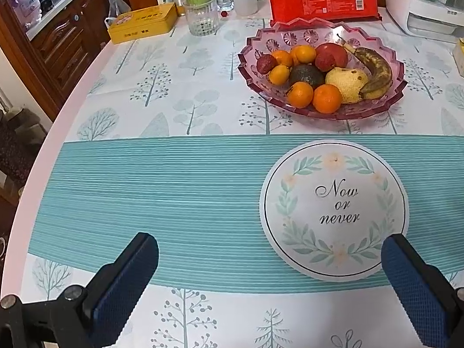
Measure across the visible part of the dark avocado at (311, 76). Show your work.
Physical size: about 5.4 cm
Edges: (290, 73), (323, 78)
Apparent size = sqrt((323 - 290)^2 + (78 - 73)^2) = 33 px
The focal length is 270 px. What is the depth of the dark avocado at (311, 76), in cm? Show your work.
Depth = focal length * physical size / apparent size = 270 * 5.4 / 33 = 44.2 cm
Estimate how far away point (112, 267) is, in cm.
8.2
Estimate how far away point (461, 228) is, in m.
0.308
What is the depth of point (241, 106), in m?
0.450
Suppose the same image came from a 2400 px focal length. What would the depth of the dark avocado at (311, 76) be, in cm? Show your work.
Depth = focal length * physical size / apparent size = 2400 * 5.4 / 33 = 392.7 cm
